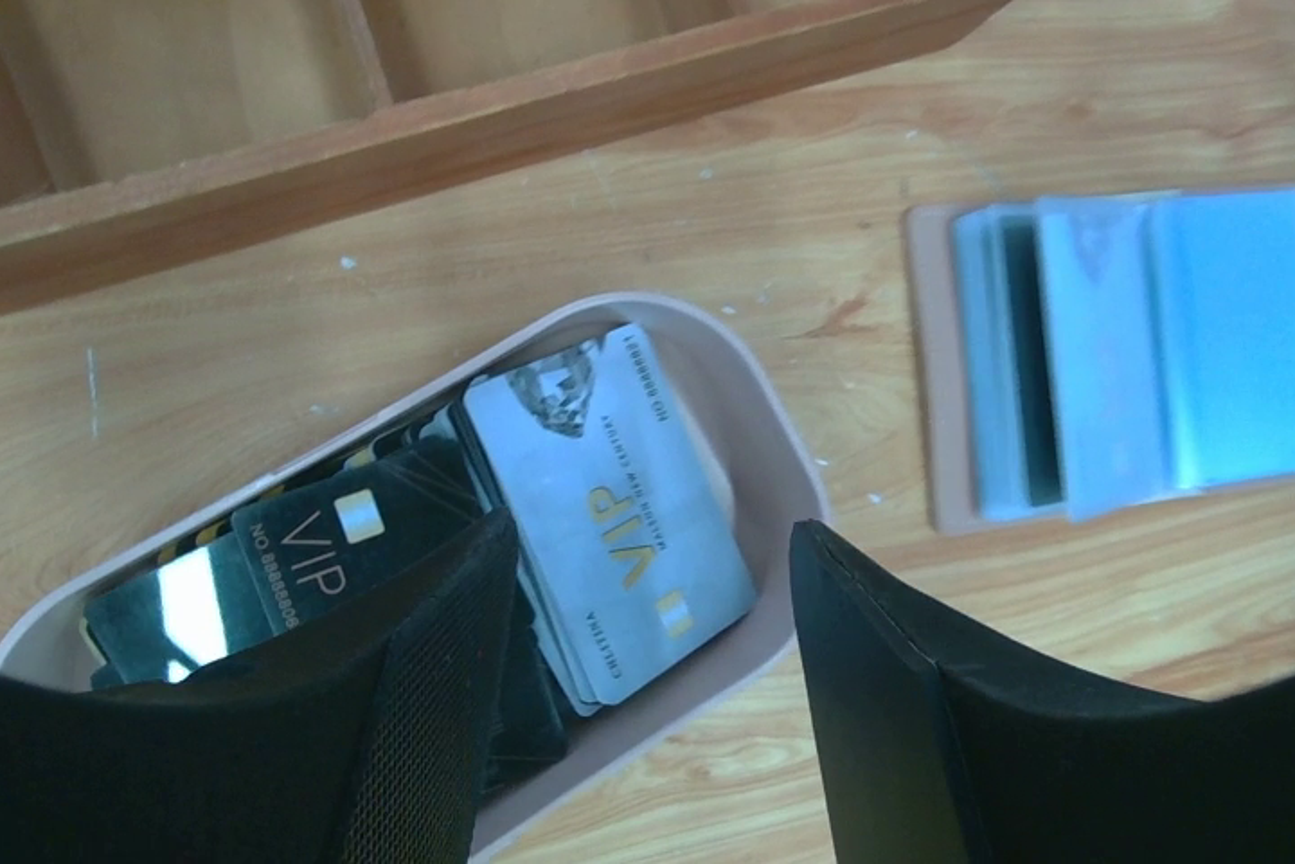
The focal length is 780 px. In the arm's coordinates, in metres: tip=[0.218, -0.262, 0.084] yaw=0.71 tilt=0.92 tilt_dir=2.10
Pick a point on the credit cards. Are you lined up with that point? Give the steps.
Credit cards: at (601, 479)
Where the gripper would land if it went straight down: (612, 516)
Offset right in the picture ≈ -0.002 m
Offset up in the picture ≈ 0.010 m
Picture right, in the arm's axes = (cos(yaw), sin(yaw)) = (cos(0.71), sin(0.71)) = (0.758, 0.652)
Picture up, in the arm's axes = (-sin(yaw), cos(yaw)) = (-0.652, 0.758)
Move = offset right · picture right + offset up · picture up = -0.002 · (0.758, 0.652) + 0.010 · (-0.652, 0.758) = (-0.008, 0.006) m
New position = tip + move = (0.218, -0.262) + (-0.008, 0.006) = (0.210, -0.256) m
Distance to move = √((-0.008)² + 0.006²) = 0.010 m
Lined up (within 0.02 m)? 0.010 < 0.02, so yes
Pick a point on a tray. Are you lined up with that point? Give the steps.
Tray: at (786, 441)
Where the gripper would land if it went straight down: (612, 516)
Offset right in the picture ≈ 0.043 m
Offset up in the picture ≈ 0.020 m
Picture right, in the arm's axes = (cos(yaw), sin(yaw)) = (cos(0.71), sin(0.71)) = (0.758, 0.652)
Picture up, in the arm's axes = (-sin(yaw), cos(yaw)) = (-0.652, 0.758)
Move = offset right · picture right + offset up · picture up = 0.043 · (0.758, 0.652) + 0.020 · (-0.652, 0.758) = (0.020, 0.043) m
New position = tip + move = (0.218, -0.262) + (0.020, 0.043) = (0.238, -0.219) m
Distance to move = √(0.020² + 0.043²) = 0.047 m
Lined up (within 0.02 m)? 0.047 ≥ 0.02, so no
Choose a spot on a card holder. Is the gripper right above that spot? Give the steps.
Card holder: at (1139, 342)
Where the gripper would land if it went straight down: (612, 516)
Offset right in the picture ≈ 0.171 m
Offset up in the picture ≈ 0.055 m
Picture right, in the arm's axes = (cos(yaw), sin(yaw)) = (cos(0.71), sin(0.71)) = (0.758, 0.652)
Picture up, in the arm's axes = (-sin(yaw), cos(yaw)) = (-0.652, 0.758)
Move = offset right · picture right + offset up · picture up = 0.171 · (0.758, 0.652) + 0.055 · (-0.652, 0.758) = (0.094, 0.153) m
New position = tip + move = (0.218, -0.262) + (0.094, 0.153) = (0.312, -0.109) m
Distance to move = √(0.094² + 0.153²) = 0.180 m
Lined up (within 0.02 m)? 0.180 ≥ 0.02, so no
